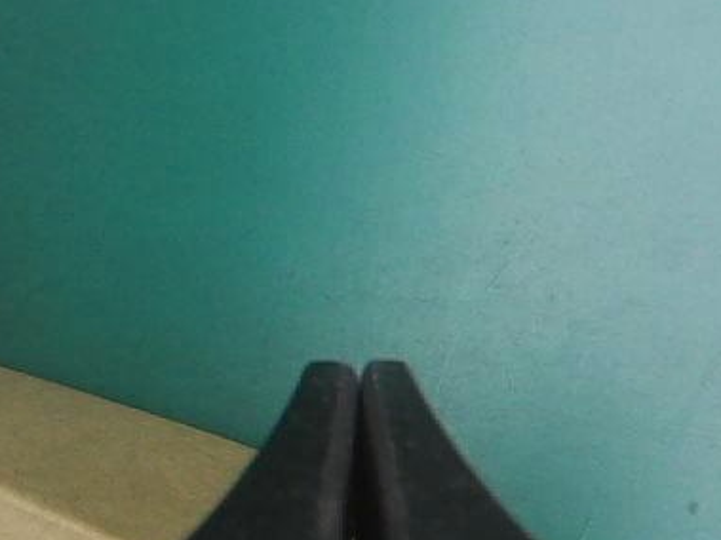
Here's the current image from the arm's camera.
If I'm looking through this camera, how far away is point (x=132, y=96) in millimetres?
419 mm
Checking: how far is point (x=225, y=236) from my camera right now in millimetres?
402 mm
Guess how far point (x=229, y=212) is from the lens. I need it in millimetres.
403 mm
Quick one: depth of point (x=297, y=73) in millimetres?
408 mm
At what distance from the camera does point (x=526, y=97) appear in millimetres?
388 mm
How long would a straight line from point (x=132, y=96) to point (x=229, y=212) be in millimetres?
73 mm
How far into the scene is point (x=453, y=16), counting from the camera in millimetres?
400 mm
